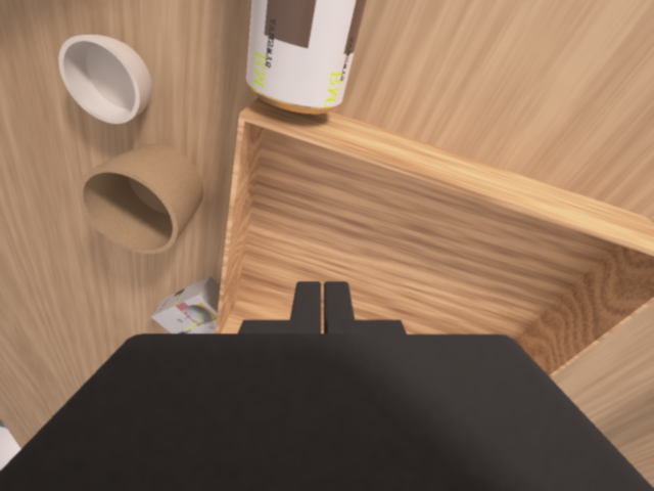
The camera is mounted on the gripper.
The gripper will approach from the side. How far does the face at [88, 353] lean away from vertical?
Roughly 90°.
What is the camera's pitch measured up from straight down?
Roughly 38°.
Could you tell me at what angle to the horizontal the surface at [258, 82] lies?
Roughly 35°.
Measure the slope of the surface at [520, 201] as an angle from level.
Roughly 89°.
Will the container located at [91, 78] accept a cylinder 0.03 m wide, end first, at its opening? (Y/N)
Y.
